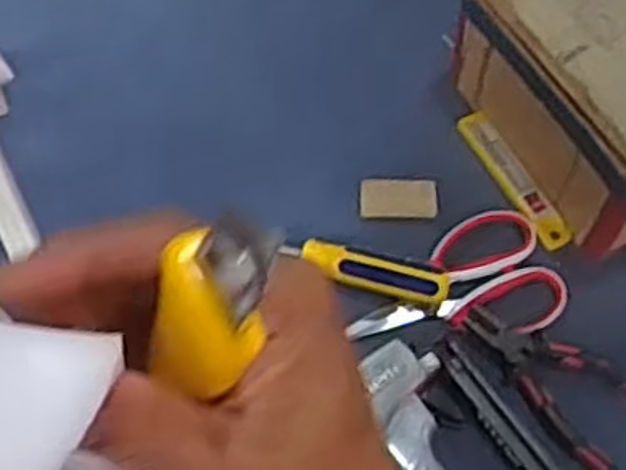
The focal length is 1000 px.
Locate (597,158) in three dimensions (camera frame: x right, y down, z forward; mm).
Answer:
(204, -55, 711)

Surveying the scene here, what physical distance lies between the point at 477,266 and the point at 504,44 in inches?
6.93

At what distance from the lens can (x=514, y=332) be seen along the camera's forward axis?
2.460ft

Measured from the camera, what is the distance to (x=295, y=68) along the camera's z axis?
86.2 cm

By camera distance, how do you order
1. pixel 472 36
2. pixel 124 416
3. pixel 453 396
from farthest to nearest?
1. pixel 472 36
2. pixel 453 396
3. pixel 124 416

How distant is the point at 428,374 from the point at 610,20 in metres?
0.302

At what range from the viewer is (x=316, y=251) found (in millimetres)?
756

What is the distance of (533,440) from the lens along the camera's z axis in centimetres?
71.4

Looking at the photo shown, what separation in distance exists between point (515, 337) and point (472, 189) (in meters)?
0.135

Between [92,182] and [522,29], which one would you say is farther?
[92,182]

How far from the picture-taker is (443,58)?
87.4 cm

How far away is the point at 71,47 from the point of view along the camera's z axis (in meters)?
0.869

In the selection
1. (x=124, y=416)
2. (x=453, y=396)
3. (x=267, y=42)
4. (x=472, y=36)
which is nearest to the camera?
(x=124, y=416)

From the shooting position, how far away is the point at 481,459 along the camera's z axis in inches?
27.95

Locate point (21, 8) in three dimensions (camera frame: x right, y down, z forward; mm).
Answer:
(-258, -201, 886)

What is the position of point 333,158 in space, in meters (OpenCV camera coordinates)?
(0.017, -0.063, 0.818)

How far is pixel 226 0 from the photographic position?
3.013 ft

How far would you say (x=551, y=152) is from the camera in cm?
76.7

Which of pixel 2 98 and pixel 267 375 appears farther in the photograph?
pixel 2 98

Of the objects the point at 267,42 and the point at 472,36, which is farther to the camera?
the point at 267,42

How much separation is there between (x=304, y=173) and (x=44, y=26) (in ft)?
0.905

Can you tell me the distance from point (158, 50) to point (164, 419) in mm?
644

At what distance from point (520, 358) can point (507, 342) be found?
1.5 centimetres
